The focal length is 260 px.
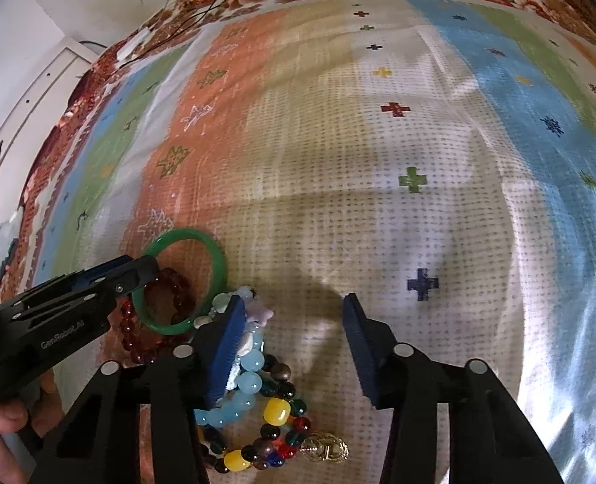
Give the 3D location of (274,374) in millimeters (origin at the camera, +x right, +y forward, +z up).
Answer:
(-11, 112, -64)

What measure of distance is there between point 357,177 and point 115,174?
0.270 m

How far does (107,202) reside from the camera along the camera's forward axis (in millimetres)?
225

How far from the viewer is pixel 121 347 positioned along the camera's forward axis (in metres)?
0.152

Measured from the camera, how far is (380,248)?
12.4 centimetres

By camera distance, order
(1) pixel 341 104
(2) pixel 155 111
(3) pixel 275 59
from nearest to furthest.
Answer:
(1) pixel 341 104 < (3) pixel 275 59 < (2) pixel 155 111

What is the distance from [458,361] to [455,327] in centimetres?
1.7

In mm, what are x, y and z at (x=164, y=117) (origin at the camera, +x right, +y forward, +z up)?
(-159, 253, 148)

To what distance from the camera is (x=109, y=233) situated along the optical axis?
7.99 inches

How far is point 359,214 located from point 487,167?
0.280ft

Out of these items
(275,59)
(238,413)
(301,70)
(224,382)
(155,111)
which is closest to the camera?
(224,382)

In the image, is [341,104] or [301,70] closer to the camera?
[341,104]

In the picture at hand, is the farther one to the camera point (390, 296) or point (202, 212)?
point (202, 212)

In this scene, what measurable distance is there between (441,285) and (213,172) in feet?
0.553

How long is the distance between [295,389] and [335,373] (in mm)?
21

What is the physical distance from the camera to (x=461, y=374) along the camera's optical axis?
63mm

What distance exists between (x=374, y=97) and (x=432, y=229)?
0.363ft

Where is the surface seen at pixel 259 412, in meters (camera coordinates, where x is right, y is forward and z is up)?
(-0.020, 0.114, -0.090)

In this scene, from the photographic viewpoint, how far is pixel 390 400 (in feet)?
0.208

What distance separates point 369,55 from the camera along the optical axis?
0.188 metres

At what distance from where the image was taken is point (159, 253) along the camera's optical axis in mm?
174

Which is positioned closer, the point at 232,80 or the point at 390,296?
the point at 390,296

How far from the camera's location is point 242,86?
0.223m
